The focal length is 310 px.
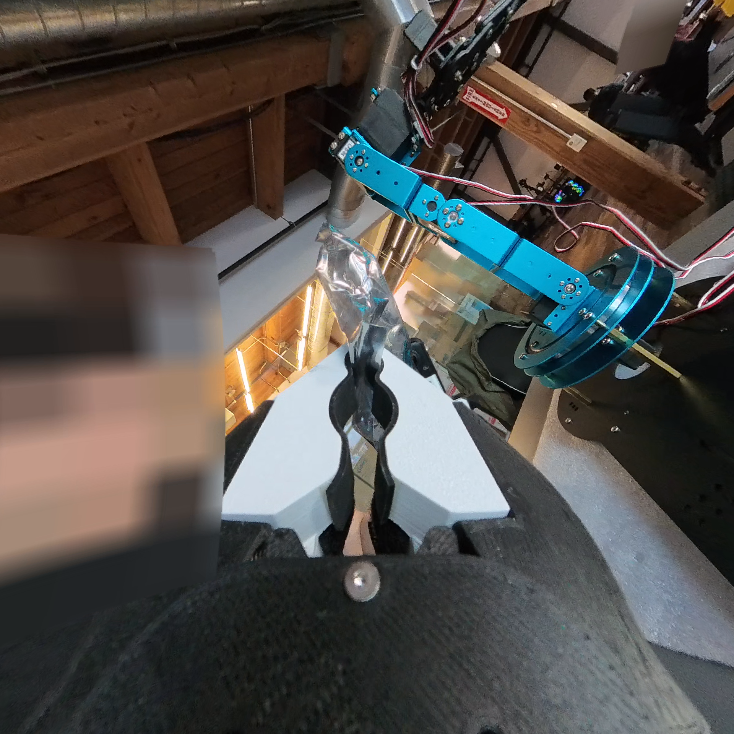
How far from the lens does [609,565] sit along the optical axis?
176 mm

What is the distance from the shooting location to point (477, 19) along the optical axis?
223 mm

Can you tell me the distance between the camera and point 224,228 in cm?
295.9

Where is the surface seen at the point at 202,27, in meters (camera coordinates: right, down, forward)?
(-0.844, -1.744, 1.583)

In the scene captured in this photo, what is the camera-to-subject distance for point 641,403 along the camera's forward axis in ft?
0.728

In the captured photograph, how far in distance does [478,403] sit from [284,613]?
72.21 inches

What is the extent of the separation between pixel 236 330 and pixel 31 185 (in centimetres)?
135.5

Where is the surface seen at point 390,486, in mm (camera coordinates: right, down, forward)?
(5, 27, 70)

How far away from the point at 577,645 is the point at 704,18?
420.9cm

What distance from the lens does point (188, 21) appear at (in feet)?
4.155

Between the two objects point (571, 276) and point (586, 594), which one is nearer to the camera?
point (586, 594)

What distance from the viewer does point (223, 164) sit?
2599 mm

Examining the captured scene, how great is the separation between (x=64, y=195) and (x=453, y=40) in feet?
8.633

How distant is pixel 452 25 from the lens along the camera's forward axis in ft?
9.961

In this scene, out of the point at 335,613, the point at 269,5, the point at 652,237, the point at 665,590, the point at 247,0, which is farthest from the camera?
the point at 652,237

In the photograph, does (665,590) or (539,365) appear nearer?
(665,590)

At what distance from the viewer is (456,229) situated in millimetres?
245
